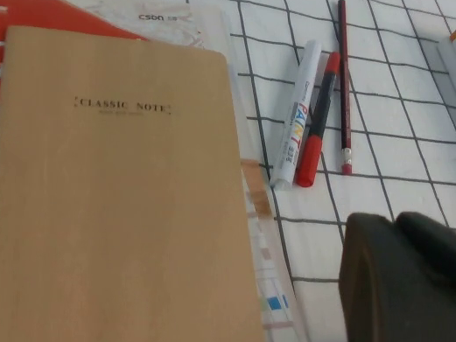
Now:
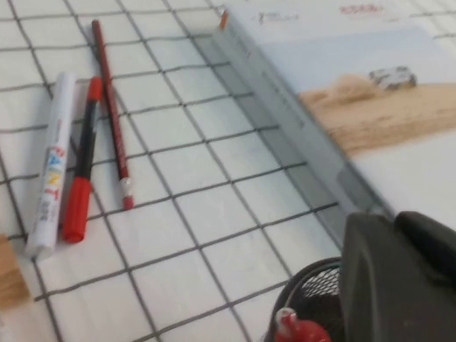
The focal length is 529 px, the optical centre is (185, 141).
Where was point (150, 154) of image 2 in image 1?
[367, 134]
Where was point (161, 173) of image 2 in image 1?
[375, 154]
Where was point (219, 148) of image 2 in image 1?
[425, 148]
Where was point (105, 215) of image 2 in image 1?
[326, 173]
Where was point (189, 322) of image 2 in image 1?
hidden
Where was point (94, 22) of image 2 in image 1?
[341, 1]
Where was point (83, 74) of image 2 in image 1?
[325, 46]
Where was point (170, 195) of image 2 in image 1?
[379, 175]
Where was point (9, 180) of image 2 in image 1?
[260, 118]
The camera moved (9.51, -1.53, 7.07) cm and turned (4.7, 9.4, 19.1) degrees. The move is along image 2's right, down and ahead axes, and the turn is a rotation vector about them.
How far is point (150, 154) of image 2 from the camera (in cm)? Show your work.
In image 1: (367, 134)
Lens distortion: small
With the camera's turn undone = (367, 134) rotated by (-4.7, -9.4, -19.1) degrees = (271, 133)
Shift in x = 271 - 150 = 121 px
Pixels from centre = 271 - 185 = 86 px
Depth = (focal length · move right - pixels from centre · move ahead) / shift = (529 · 9.51 - 86 · 7.07) / 121 = (5030.79 - 608.02) / 121 = 4422.77 / 121 = 36.6 cm
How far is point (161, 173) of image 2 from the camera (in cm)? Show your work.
In image 1: (375, 154)
Lens distortion: small
With the camera's turn undone = (375, 154) rotated by (-4.7, -9.4, -19.1) degrees = (284, 149)
Shift in x = 284 - 161 = 123 px
Pixels from centre = 284 - 185 = 99 px
Depth = (focal length · move right - pixels from centre · move ahead) / shift = (529 · 9.51 - 99 · 7.07) / 123 = (5030.79 - 699.93) / 123 = 4330.86 / 123 = 35.2 cm
